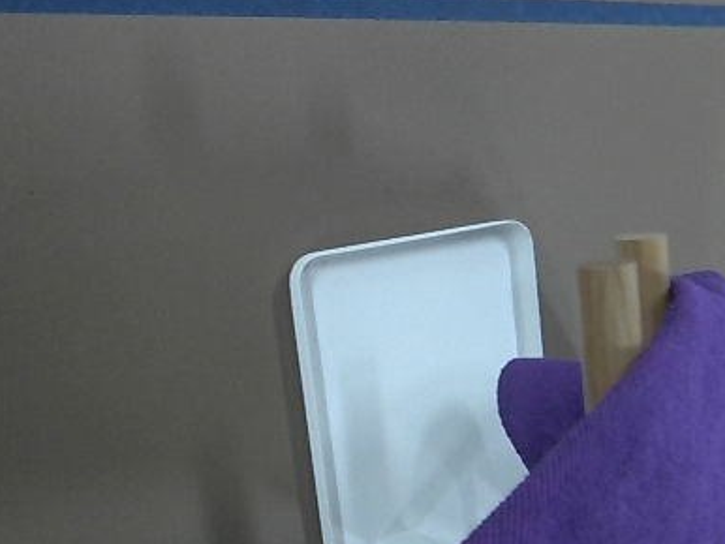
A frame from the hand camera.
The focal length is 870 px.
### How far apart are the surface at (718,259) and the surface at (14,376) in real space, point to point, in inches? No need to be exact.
13 in or so.

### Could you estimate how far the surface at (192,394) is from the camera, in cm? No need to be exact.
The surface at (192,394) sits about 31 cm away.

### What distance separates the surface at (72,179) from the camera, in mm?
It's roughly 286 mm from the lens.

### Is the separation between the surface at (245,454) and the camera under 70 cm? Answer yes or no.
Yes.

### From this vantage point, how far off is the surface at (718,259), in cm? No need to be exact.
The surface at (718,259) sits about 43 cm away.

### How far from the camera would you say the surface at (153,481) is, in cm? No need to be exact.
Its depth is about 31 cm.

